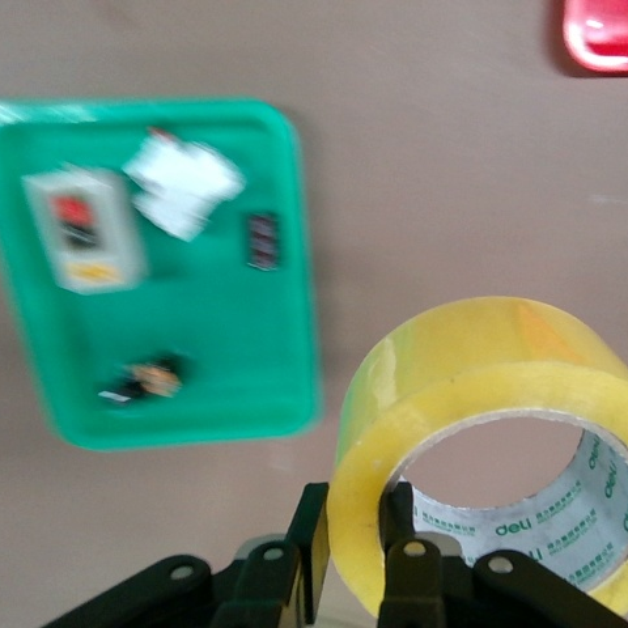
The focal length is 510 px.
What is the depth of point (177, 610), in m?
0.102
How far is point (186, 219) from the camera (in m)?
0.445
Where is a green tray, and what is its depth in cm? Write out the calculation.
Pixel: (236, 321)
Edge pixels: (132, 102), (161, 444)
Size in pixels = √((161 - 132)² + (444 - 102)²) = 343 px
Physical size ≈ 33.6 cm
Distance = focal length · physical size / size in pixels = 510 · 33.6 / 343 = 50.0 cm
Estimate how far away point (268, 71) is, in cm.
43.6
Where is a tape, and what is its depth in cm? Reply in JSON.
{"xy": [611, 526], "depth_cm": 17.3}
